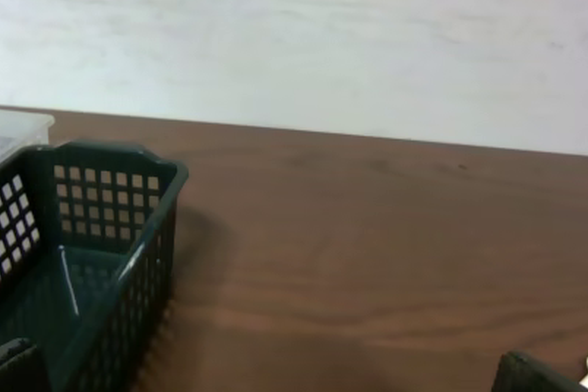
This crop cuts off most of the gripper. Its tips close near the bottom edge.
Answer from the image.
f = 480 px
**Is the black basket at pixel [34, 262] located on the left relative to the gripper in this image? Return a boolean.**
true

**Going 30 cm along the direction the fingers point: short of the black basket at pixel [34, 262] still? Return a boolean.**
false

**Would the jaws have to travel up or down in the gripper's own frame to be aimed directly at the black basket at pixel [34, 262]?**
down

